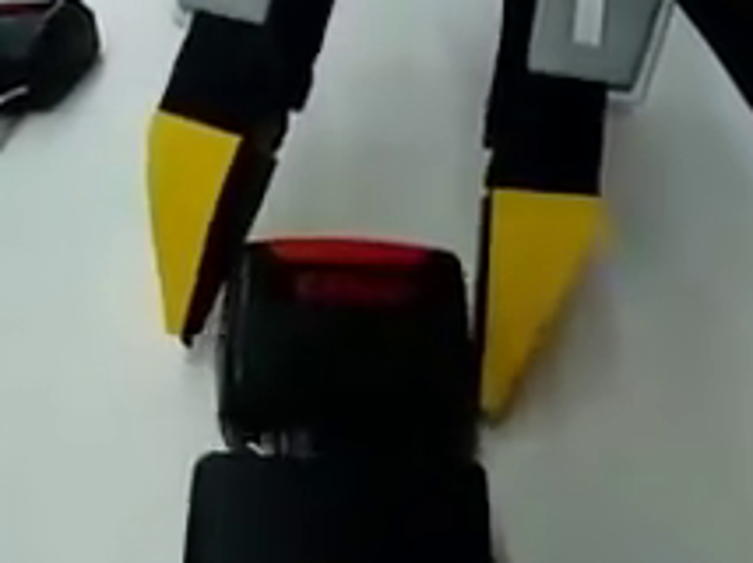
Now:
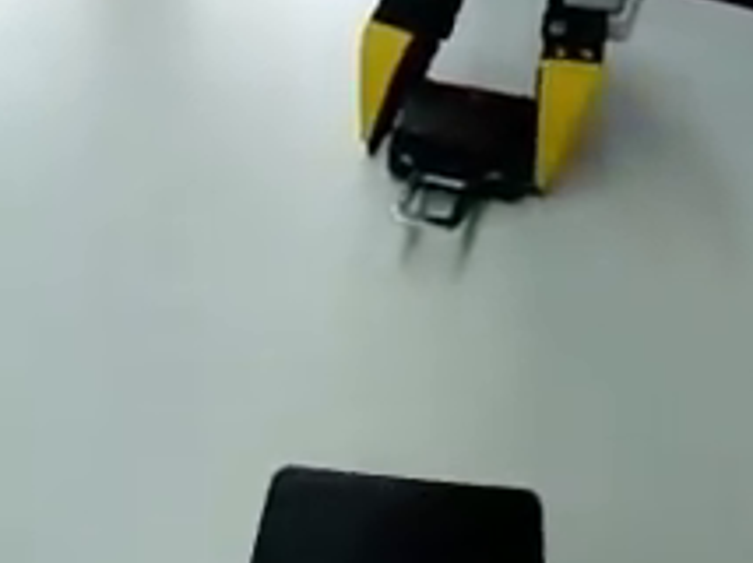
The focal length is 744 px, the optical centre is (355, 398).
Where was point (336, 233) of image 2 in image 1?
out of view
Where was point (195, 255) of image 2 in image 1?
out of view
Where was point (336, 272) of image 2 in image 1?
out of view
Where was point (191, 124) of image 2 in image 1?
out of view
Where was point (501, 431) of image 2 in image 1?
out of view
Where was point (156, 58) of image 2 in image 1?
out of view
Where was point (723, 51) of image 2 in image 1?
out of view
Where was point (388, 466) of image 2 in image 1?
out of view
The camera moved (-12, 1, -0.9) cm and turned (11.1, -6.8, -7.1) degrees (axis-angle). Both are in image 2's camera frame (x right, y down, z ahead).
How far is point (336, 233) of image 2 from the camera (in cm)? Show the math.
In image 1: out of view, so can't triangulate
Depth by eye ~ 24.1 cm
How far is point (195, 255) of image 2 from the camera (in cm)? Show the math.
In image 1: out of view, so can't triangulate
Depth by eye ~ 23.2 cm
